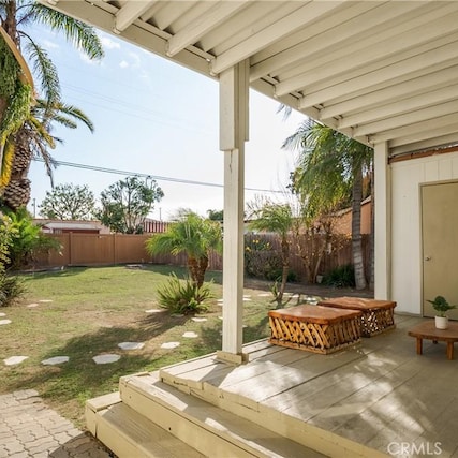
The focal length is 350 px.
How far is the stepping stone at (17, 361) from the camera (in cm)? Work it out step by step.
Opposite edges: (4, 362), (28, 357)
Physical span ≈ 27.5 cm
Span in pixels = √((28 - 4)² + (362 - 357)²) = 25 px
Depth = focal length × physical span / span in pixels = 350 × 27.5 / 25 = 385.0 cm
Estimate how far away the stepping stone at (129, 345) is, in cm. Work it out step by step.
Opposite edges: (117, 346), (143, 346)
Physical span ≈ 33.1 cm
Span in pixels = 143 - 117 = 26 px
Depth = focal length × physical span / span in pixels = 350 × 33.1 / 26 = 445.6 cm
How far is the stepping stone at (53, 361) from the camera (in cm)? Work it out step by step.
Opposite edges: (41, 363), (69, 357)
Physical span ≈ 31.1 cm
Span in pixels = √((69 - 41)² + (363 - 357)²) = 29 px
Depth = focal length × physical span / span in pixels = 350 × 31.1 / 29 = 375.3 cm
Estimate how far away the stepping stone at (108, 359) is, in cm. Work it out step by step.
Opposite edges: (92, 359), (121, 356)
Physical span ≈ 32.3 cm
Span in pixels = √((121 - 92)² + (359 - 356)²) = 29 px
Depth = focal length × physical span / span in pixels = 350 × 32.3 / 29 = 389.8 cm
